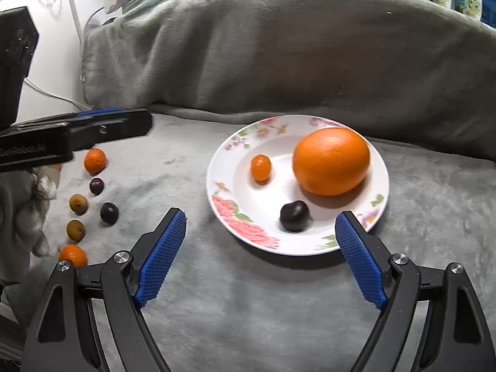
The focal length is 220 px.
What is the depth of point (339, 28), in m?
0.204
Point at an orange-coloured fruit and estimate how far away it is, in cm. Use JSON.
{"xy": [332, 157], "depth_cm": 17.7}
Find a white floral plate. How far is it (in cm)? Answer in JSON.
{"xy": [248, 208], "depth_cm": 20.3}
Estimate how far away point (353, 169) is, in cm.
17.7
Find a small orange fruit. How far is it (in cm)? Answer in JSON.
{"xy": [260, 162], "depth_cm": 23.0}
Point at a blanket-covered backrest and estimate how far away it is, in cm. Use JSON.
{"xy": [399, 67], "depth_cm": 20.6}
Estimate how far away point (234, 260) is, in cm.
17.5
